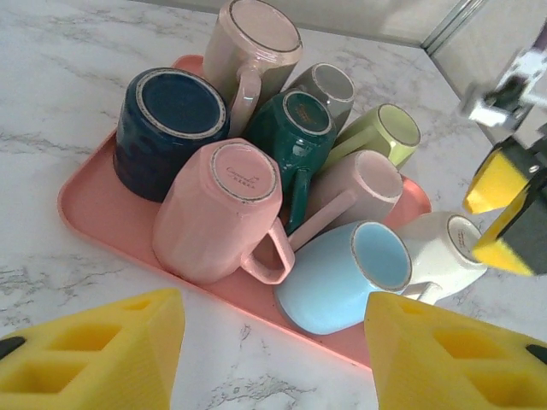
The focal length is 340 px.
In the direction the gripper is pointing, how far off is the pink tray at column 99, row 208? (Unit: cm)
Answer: Still 17.0 cm.
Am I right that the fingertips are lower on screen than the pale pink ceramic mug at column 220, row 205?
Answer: Yes.
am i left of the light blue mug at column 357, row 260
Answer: Yes.
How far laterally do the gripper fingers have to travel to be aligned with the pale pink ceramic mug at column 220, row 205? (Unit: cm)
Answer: 3.4 cm to the left to line up with the pale pink ceramic mug at column 220, row 205.
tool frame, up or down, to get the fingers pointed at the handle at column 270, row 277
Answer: To aim directly at the handle at column 270, row 277, the end effector must shift, in its own frame, down.
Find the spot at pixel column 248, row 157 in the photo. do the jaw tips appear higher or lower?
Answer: The jaw tips are lower in the photo.
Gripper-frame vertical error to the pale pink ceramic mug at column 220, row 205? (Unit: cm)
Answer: For the arm to point straight at the pale pink ceramic mug at column 220, row 205, its up/down shift in the tool frame is 3.0 cm down.
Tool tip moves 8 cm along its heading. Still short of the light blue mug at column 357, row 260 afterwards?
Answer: Yes.
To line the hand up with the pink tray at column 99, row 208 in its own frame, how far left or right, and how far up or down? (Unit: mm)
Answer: The in-plane displacement from the gripper axis to the pink tray at column 99, row 208 amounts to 149 mm to the left and 69 mm down.
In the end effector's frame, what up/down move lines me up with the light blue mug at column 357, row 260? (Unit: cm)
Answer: In the tool frame, the vertical correction needed to align with the light blue mug at column 357, row 260 is 7.8 cm down.
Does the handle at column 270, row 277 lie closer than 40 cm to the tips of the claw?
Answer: Yes.
